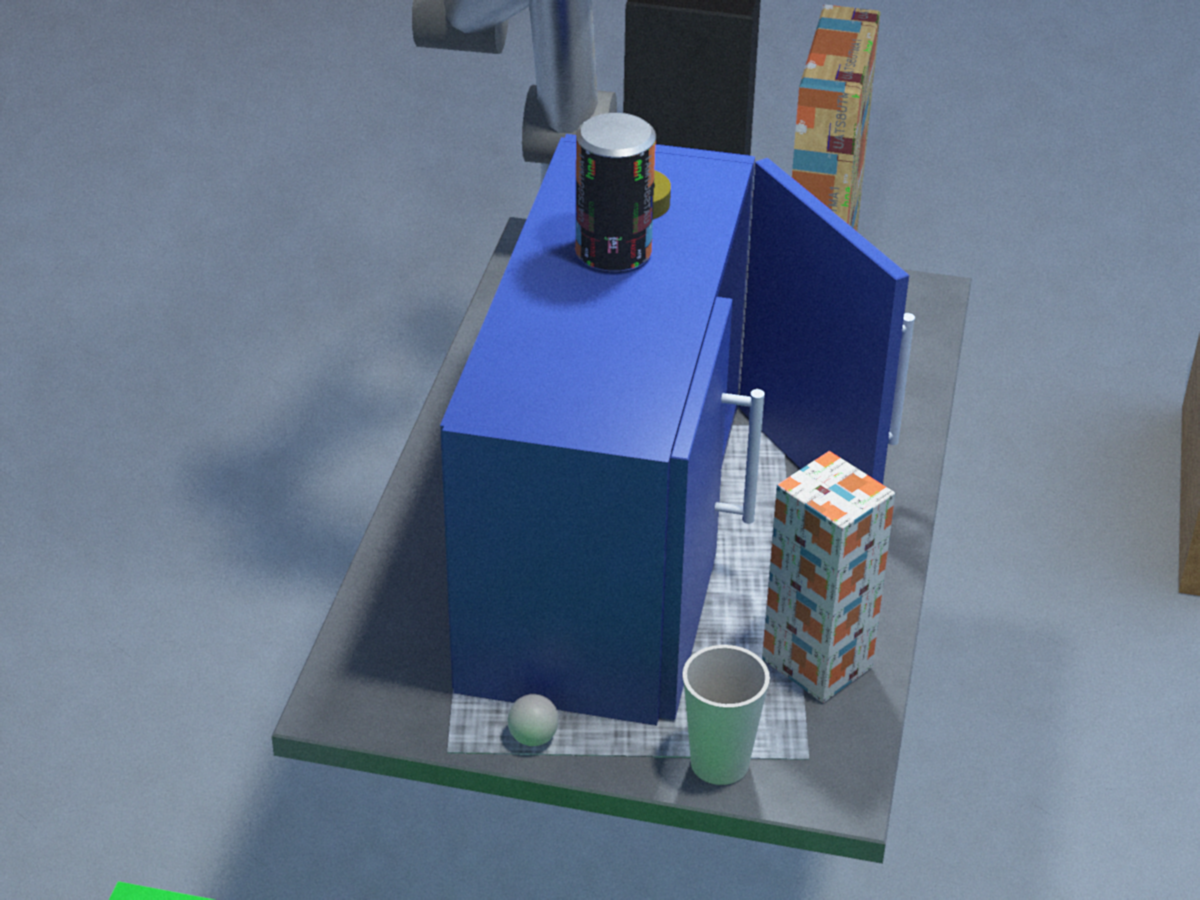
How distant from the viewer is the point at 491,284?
91.64 inches

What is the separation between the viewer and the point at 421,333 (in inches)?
142.97

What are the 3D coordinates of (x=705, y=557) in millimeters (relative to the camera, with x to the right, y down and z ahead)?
(93, 94, 1893)

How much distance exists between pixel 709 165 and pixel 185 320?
1864mm

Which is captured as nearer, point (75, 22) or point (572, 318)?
point (572, 318)

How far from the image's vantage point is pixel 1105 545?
324.1 centimetres

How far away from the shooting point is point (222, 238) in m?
3.843

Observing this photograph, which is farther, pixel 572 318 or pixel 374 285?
pixel 374 285

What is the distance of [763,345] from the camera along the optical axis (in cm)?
207.4

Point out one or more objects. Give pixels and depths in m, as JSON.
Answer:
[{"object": "ball", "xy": [533, 720], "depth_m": 1.782}, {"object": "box", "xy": [826, 575], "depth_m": 1.766}]

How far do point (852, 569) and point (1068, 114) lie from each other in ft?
8.694

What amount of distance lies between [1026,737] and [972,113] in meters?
1.654

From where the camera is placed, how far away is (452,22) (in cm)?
218.3

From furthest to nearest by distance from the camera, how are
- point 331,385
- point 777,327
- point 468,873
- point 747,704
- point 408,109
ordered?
point 408,109 > point 331,385 > point 468,873 > point 777,327 > point 747,704

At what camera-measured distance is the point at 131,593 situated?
313.5 cm

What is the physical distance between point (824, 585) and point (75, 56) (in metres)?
2.986

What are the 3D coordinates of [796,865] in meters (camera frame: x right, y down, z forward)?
(0.252, 0.532, 2.761)

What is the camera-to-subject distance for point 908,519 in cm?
204.0
